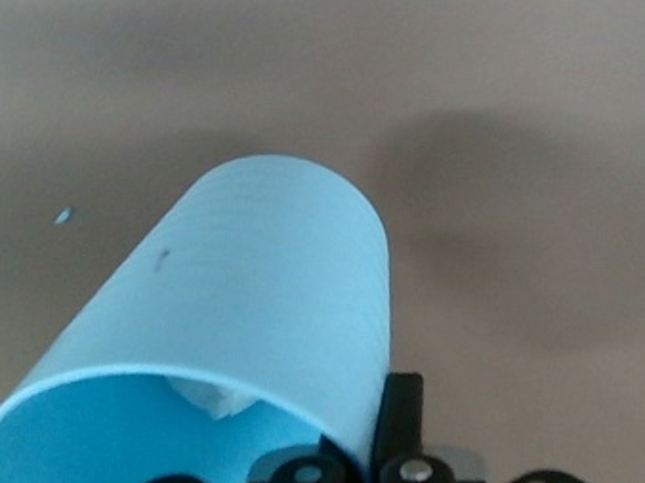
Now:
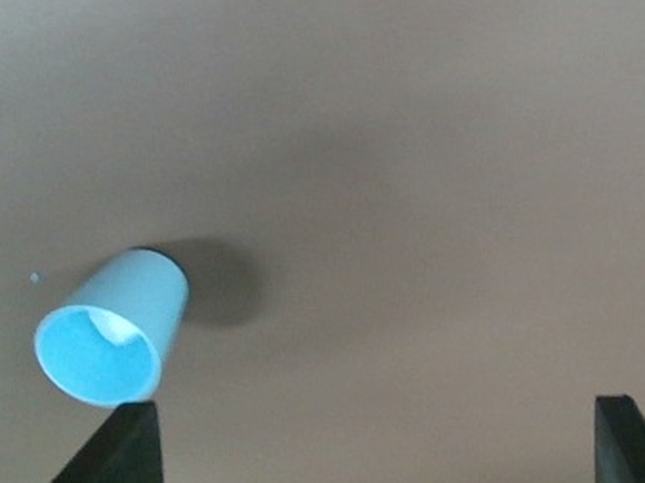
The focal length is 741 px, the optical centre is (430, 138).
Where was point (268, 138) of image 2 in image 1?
[603, 38]
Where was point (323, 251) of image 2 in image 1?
[622, 286]
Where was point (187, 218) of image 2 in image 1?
[384, 168]
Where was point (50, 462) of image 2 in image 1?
out of view
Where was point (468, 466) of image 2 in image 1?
out of view
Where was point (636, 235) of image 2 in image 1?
out of view
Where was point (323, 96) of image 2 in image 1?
out of view
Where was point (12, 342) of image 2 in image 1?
out of view
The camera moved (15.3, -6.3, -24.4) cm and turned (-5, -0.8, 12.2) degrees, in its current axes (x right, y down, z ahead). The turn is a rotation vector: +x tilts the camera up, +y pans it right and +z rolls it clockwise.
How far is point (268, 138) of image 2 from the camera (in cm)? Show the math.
Match in image 1: (603, 38)
Lens distortion: small
Without the rotation = (603, 38) rotated by (5, 0.8, -12.2) degrees = (585, -65)
Parallax in x = 585 − 268 = 317 px
Pixels from centre = 585 − 430 = 155 px
Depth = (focal length × move right − pixels from centre × move ahead) / parallax = (741 × 15.3 − 155 × (-24.4)) / 317 = (11337.3 − (-3782)) / 317 = 15119.3 / 317 = 47.7 cm
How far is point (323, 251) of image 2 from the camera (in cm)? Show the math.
Match in image 1: (622, 286)
Lens distortion: small
Without the rotation = (622, 286) rotated by (5, 0.8, -12.2) degrees = (651, 176)
Parallax in x = 651 − 323 = 328 px
Pixels from centre = 651 − 430 = 221 px
Depth = (focal length × move right − pixels from centre × move ahead) / parallax = (741 × 15.3 − 221 × (-24.4)) / 328 = (11337.3 − (-5392.4)) / 328 = 16729.7 / 328 = 51.0 cm
